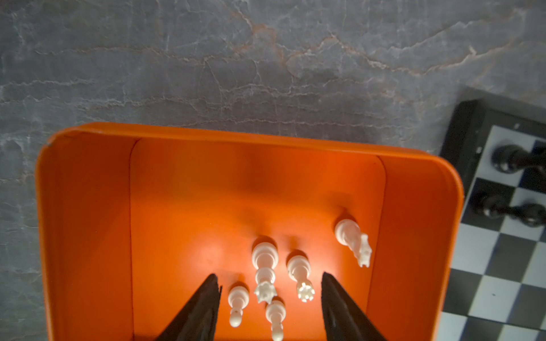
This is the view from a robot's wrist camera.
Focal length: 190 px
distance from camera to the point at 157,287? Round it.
14 centimetres
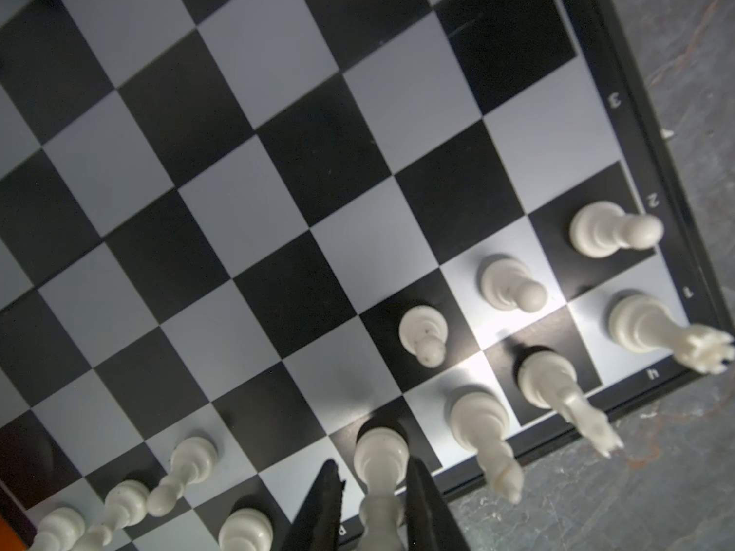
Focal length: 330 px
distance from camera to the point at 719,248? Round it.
12 centimetres
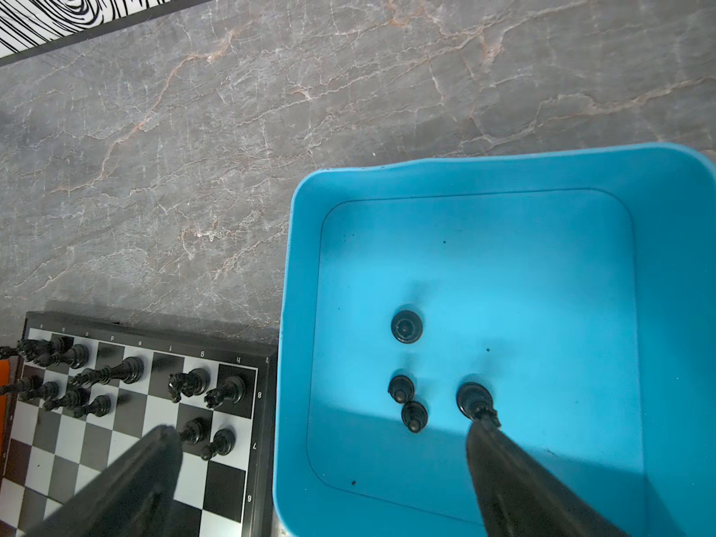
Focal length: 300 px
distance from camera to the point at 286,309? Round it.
16 centimetres
